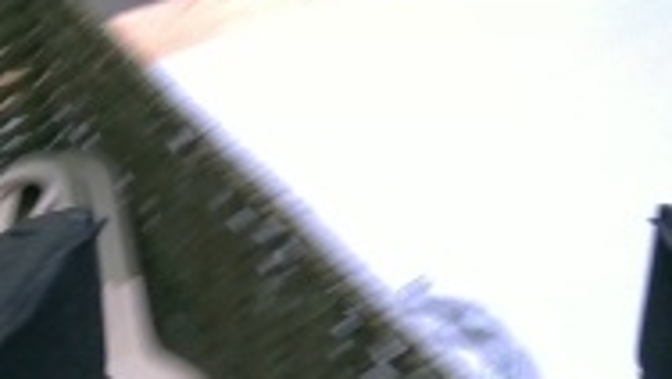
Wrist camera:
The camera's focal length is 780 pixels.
> Depth of pixel 219,101 from the viewer (millimeters)? Tell me briefly.
Approximately 445mm.
> More than 820mm between the camera and pixel 412,151?
No.
> Which would the camera see as farther away: pixel 91,87 or pixel 595,126? Tell me briefly.
Pixel 595,126, it's more distant.
> Depth reading at pixel 76,202 (millimeters)? Tell me briefly.
The depth is 329mm.
> Is pixel 109,180 more distant from the camera than 170mm?
Yes.
> How far is pixel 380,109 from where the picture was taken (millimeters)? Tell me briefly.
Roughly 450mm from the viewpoint.
> Between pixel 109,180 and pixel 380,109, how far is it (millimeters)? Tell me briefly.
About 179mm apart.
